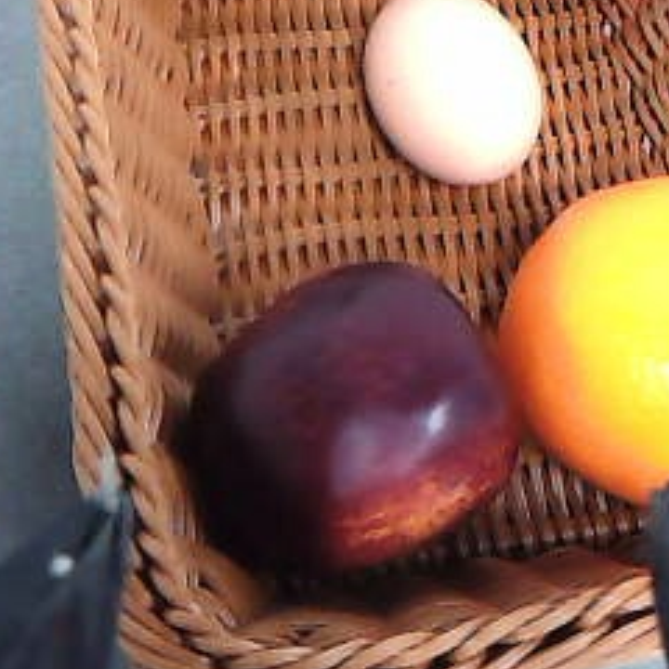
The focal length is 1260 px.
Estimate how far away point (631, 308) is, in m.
0.27
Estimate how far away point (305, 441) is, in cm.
24.4
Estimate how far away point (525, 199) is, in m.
0.35
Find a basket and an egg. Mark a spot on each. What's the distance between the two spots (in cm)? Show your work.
Basket: pixel (129, 255), depth ≈ 26.5 cm
Egg: pixel (450, 87), depth ≈ 31.9 cm
Offset in the image plane ≈ 8.0 cm
Depth offset = 31.9 - 26.5 = 5.4 cm
Distance = √(offset in the image plane² + depth offset²) = √(8.0² + 5.4²) = 9.7 cm
